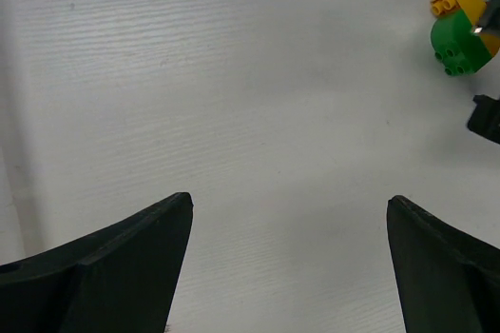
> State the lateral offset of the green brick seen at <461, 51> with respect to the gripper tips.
Right by 12.9 centimeters
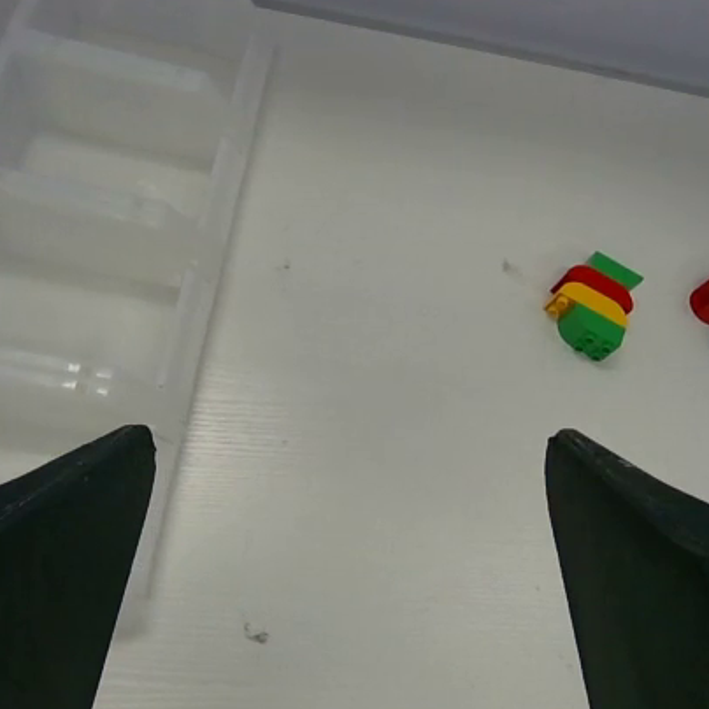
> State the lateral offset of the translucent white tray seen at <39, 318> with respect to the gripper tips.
Left by 23.0 centimeters
